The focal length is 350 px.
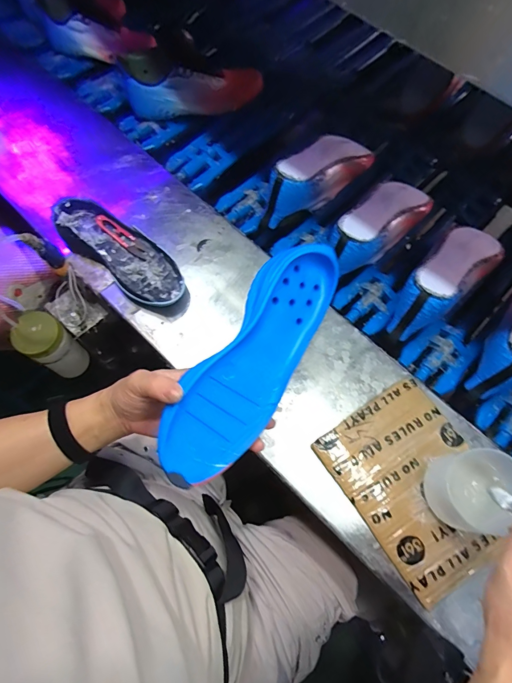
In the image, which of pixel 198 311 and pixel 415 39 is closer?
pixel 415 39

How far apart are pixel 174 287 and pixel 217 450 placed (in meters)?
0.292

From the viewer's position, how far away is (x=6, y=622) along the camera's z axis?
0.181 m

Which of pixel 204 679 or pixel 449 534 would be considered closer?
pixel 204 679

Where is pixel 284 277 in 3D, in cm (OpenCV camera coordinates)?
(3.0, -6.7, 38.7)

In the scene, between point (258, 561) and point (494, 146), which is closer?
point (258, 561)

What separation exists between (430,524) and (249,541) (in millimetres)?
264

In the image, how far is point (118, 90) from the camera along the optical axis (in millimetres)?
782

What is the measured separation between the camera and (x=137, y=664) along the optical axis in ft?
0.704

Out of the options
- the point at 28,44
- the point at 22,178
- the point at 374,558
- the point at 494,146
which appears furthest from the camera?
the point at 28,44

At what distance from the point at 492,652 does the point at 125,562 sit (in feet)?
0.957

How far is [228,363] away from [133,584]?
0.679 ft

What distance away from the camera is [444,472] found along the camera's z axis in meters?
0.443

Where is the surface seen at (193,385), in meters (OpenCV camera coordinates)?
(-0.060, 0.043, 0.337)

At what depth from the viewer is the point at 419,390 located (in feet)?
1.652

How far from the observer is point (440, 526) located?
1.421ft

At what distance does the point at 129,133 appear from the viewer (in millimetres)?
749

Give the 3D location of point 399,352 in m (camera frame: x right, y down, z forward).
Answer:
(0.232, 0.020, 0.574)

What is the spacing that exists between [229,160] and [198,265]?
0.282 metres

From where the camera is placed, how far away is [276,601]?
1.591 feet

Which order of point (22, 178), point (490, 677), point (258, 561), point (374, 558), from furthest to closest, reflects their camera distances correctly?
point (22, 178) → point (258, 561) → point (374, 558) → point (490, 677)

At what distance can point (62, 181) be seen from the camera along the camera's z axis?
633 millimetres

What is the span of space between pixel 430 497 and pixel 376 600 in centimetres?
63.2
